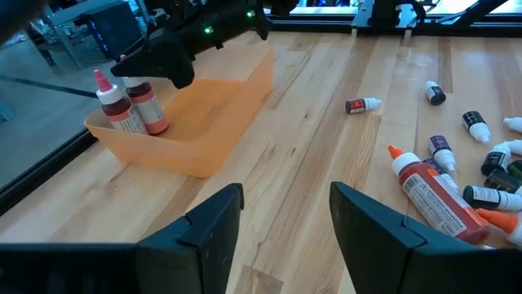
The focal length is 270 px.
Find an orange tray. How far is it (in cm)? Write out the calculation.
Pixel: (210, 109)
Endpoints: (122, 160), (272, 76)
Span in the image = √((272 - 122)² + (160 - 76)²) = 172 px
Actual span ≈ 26.2 cm
Distance = focal length × actual span / span in the image = 270 × 26.2 / 172 = 41.1 cm
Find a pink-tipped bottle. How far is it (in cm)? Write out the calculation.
Pixel: (122, 114)
Endpoints: (104, 112), (125, 98)
Span in the image = √((125 - 104)² + (112 - 98)²) = 25 px
Actual span ≈ 3.1 cm
Distance = focal length × actual span / span in the image = 270 × 3.1 / 25 = 33.5 cm
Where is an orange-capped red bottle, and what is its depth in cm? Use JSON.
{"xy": [450, 216], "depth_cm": 21.7}
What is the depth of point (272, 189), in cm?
30.1
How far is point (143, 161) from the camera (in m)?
0.348
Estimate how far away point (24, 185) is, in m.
0.346
